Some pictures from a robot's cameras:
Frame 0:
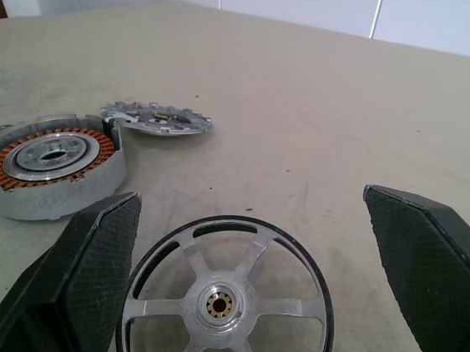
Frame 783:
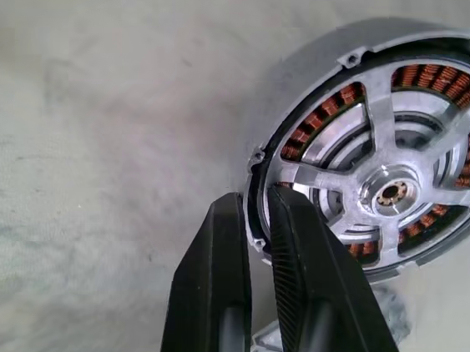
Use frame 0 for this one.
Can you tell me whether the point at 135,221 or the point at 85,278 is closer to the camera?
point at 85,278

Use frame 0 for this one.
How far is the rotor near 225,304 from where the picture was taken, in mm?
122

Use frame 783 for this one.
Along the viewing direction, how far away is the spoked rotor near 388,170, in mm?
102

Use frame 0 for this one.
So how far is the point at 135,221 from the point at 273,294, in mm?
79

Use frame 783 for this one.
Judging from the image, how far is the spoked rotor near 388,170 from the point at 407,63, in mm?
32

